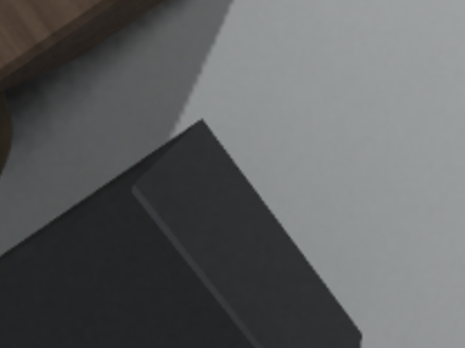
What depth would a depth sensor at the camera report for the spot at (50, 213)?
21.9 cm or so.

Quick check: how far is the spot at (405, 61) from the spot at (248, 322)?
I'd say 6.9 cm.

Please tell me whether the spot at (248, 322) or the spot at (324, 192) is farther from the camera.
The spot at (324, 192) is the farther one.

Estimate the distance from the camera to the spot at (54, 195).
Roughly 21.7 cm from the viewpoint.

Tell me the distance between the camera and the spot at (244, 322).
The depth is 16.0 cm.

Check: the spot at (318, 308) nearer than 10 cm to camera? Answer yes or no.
no

